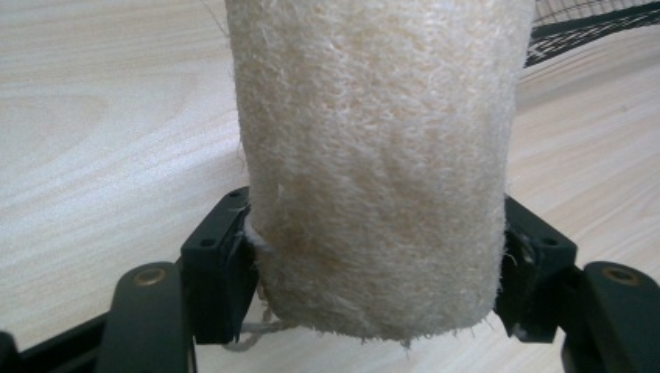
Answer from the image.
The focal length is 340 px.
| distance from camera to the spot at pixel (226,300) (inches) | 2.8 |
| depth order the spot at pixel (459,156) vs the spot at pixel (133,70) - farther | spot at pixel (133,70) |
| far object the spot at pixel (81,291) vs the loofah roll at (374,163) | spot at pixel (81,291) |
